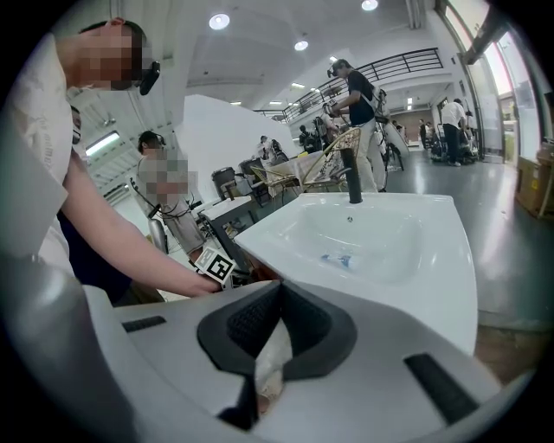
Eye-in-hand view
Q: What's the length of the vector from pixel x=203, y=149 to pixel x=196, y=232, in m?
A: 2.64 meters.
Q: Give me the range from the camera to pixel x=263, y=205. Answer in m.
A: 2.60 meters.
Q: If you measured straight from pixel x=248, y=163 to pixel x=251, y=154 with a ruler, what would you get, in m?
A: 0.55 meters.
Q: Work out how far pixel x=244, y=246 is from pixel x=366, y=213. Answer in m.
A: 0.38 meters.
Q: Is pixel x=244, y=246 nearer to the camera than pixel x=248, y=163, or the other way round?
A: Pixel x=244, y=246.
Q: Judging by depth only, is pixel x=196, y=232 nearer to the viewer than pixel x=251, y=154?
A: Yes.
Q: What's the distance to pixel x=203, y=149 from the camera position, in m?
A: 2.68 meters.
